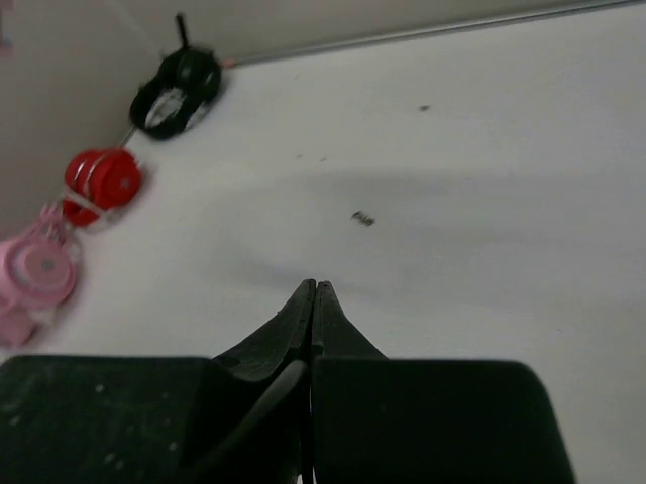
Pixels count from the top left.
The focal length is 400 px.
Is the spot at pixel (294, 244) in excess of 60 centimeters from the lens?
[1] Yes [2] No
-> [2] No
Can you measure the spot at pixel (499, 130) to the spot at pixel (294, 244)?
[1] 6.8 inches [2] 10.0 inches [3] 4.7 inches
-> [2] 10.0 inches
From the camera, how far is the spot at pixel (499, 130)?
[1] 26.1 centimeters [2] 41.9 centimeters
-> [2] 41.9 centimeters
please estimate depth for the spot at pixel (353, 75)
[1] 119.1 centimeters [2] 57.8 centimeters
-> [2] 57.8 centimeters
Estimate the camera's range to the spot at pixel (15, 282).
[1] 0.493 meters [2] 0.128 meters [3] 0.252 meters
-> [1] 0.493 meters
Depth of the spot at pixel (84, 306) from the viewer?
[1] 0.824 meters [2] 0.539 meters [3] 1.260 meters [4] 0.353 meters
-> [2] 0.539 meters
